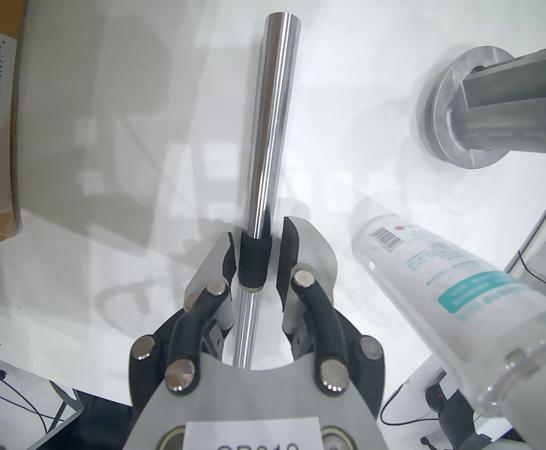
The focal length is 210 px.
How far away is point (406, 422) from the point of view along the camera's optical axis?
1.186 metres

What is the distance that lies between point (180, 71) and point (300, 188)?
0.279 feet

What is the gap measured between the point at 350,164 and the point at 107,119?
5.24 inches

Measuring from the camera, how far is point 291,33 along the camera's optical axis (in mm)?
83

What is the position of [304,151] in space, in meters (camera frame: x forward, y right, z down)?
(0.111, 0.020, -0.040)

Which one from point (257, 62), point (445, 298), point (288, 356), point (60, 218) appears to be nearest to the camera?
point (445, 298)

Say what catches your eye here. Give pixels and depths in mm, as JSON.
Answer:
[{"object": "steel rod", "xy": [266, 128], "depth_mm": 96}]

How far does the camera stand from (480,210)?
0.401 feet

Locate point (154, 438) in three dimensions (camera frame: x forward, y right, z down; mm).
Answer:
(45, -26, 49)

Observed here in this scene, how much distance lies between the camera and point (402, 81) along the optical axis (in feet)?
0.315

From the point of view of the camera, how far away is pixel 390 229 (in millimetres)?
110

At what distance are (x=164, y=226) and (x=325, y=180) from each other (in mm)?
102

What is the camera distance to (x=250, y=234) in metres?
0.115

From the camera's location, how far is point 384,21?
0.282 ft

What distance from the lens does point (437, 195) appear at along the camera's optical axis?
0.390ft

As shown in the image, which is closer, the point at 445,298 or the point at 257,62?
the point at 445,298

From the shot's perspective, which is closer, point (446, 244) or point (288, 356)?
point (446, 244)

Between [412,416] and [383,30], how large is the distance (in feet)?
6.056
